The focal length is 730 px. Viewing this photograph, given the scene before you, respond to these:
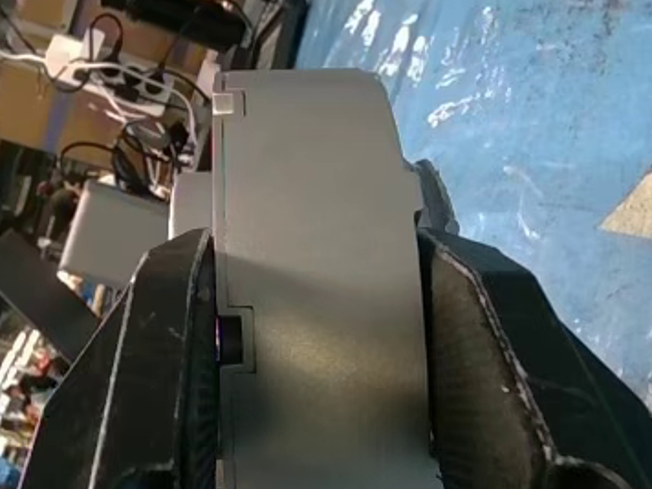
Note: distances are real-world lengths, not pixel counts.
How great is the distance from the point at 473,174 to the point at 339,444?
0.24 metres

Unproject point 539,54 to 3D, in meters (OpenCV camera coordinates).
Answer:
(0.084, -0.076, 0.296)

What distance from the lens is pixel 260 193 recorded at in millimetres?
94

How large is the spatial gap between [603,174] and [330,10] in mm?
514

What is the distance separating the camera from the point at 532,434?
0.218 ft

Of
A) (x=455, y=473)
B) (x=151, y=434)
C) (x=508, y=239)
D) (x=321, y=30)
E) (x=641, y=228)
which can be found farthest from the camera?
(x=321, y=30)

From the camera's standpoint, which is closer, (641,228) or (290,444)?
(290,444)

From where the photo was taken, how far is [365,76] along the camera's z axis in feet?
0.37

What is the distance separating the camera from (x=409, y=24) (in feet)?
1.54

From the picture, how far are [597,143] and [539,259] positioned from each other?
0.140ft

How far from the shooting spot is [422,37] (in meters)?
0.43

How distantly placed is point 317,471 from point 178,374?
0.03 metres

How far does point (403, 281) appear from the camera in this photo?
0.295 ft

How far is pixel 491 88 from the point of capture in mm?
327

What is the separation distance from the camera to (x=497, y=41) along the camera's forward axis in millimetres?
334

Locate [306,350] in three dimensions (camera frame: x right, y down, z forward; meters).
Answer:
(-0.002, 0.012, 0.087)

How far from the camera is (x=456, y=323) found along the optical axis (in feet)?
0.27

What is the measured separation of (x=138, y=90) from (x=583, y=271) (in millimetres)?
781

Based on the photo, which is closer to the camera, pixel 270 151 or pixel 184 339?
pixel 184 339

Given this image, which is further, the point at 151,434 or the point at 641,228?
the point at 641,228

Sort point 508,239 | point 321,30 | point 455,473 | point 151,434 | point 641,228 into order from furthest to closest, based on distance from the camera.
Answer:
point 321,30, point 508,239, point 641,228, point 455,473, point 151,434

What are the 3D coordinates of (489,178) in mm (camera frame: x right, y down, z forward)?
(66, -27, 306)
